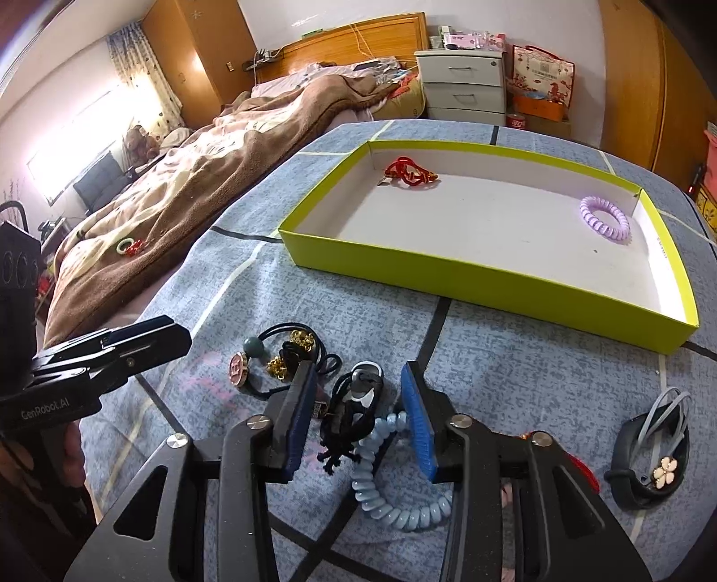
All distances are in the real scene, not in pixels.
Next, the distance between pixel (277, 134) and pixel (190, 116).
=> 208 centimetres or so.
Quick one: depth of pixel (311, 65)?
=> Its depth is about 135 centimetres.
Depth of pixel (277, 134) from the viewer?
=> Estimated at 65 centimetres.
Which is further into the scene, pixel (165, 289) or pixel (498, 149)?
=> I think pixel (165, 289).
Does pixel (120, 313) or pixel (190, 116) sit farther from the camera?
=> The more distant is pixel (190, 116).
